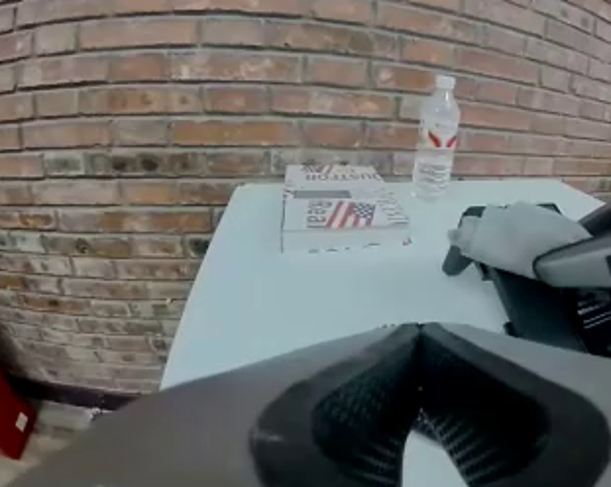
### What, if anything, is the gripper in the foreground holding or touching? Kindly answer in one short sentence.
The gripper in the foreground does not appear to be holding anything.

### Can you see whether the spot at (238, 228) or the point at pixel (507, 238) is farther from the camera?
spot at (238, 228)

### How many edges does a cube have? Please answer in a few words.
Twelve edges

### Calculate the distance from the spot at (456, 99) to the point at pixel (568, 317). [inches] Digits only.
20.1

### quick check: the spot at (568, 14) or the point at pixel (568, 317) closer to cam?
point at pixel (568, 317)

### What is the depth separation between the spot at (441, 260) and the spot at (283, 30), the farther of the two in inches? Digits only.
4.1

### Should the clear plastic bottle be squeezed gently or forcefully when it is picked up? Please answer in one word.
Gently

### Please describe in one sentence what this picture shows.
A gripper is positioned over a white table against a brick wall, with a printed box, a clear plastic bottle and a dark object on the table.

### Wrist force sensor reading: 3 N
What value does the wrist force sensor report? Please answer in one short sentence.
The wrist force sensor reports 3 N.

